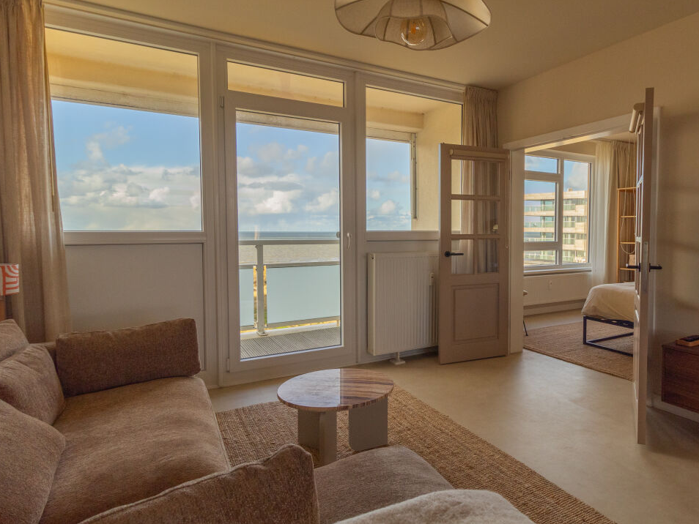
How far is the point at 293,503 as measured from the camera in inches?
25.1

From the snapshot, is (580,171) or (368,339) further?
(580,171)

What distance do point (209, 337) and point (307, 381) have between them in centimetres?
134

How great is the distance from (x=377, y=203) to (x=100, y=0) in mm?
2449

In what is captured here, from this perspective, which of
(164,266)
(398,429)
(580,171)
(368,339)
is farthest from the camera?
(580,171)

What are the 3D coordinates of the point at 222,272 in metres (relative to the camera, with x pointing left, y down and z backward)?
(0.97, 0.08, -3.42)

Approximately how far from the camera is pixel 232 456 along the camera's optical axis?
2.42 meters

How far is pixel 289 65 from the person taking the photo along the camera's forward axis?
3.56m

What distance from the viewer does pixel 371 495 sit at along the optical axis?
1307 millimetres

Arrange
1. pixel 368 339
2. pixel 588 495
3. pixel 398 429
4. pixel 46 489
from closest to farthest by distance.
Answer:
pixel 46 489
pixel 588 495
pixel 398 429
pixel 368 339

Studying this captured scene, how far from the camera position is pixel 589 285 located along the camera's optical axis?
254 inches

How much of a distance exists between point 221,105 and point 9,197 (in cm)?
147

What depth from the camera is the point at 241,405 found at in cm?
312

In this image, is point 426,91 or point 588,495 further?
point 426,91

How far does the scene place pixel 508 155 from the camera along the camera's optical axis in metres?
4.15

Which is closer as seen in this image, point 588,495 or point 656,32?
point 588,495

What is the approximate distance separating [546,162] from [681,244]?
380 centimetres

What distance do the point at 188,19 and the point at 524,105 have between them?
9.70 feet

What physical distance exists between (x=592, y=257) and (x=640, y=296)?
4711mm

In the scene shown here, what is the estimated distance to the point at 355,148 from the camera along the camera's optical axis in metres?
3.84

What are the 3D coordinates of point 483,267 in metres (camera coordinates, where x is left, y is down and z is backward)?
(-1.31, 0.05, -4.16)

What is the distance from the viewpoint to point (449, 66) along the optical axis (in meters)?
3.72

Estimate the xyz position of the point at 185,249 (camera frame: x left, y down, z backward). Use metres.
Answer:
(1.21, -0.10, -3.32)
